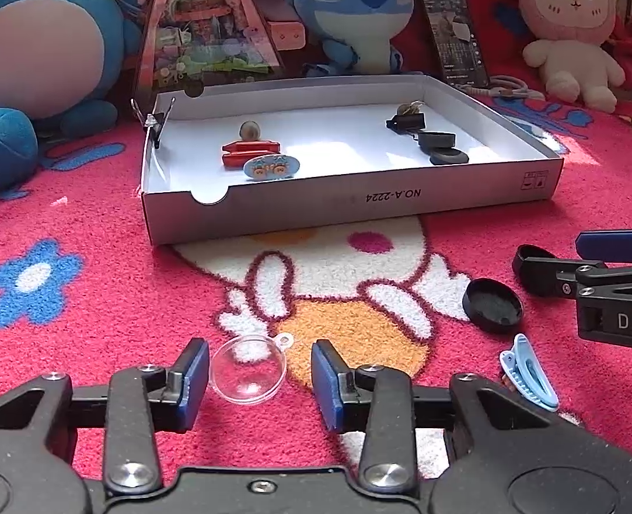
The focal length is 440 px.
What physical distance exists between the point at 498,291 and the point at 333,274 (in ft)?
0.296

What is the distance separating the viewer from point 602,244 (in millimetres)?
208

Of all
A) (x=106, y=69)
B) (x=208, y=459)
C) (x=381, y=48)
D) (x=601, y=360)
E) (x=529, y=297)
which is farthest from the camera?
(x=381, y=48)

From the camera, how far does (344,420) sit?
0.335 feet

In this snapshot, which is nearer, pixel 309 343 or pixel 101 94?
pixel 309 343

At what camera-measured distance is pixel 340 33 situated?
1.494 ft

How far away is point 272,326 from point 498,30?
2.069 feet

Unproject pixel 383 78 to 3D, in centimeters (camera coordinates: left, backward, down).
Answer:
(-7.8, -45.1, -19.5)

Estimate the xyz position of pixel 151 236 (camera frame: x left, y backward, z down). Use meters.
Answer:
(0.094, -0.238, -0.011)

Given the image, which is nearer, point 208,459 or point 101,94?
point 208,459

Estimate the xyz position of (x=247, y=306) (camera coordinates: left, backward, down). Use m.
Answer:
(0.033, -0.209, 0.024)

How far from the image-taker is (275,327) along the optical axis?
19.8cm

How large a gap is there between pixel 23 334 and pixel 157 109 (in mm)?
271

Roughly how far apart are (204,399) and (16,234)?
0.194 metres

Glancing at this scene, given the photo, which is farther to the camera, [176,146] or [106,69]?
[106,69]

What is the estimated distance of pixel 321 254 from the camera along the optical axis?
0.798ft

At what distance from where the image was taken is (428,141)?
35.6 cm

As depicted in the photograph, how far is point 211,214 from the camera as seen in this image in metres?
0.238

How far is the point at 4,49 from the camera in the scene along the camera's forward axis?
0.296 metres

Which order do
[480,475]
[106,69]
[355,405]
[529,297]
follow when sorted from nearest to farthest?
[480,475] → [355,405] → [529,297] → [106,69]

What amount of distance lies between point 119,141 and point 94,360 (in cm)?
27.1

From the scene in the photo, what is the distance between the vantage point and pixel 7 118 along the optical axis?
28.5 cm

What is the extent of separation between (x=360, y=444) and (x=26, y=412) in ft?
0.375
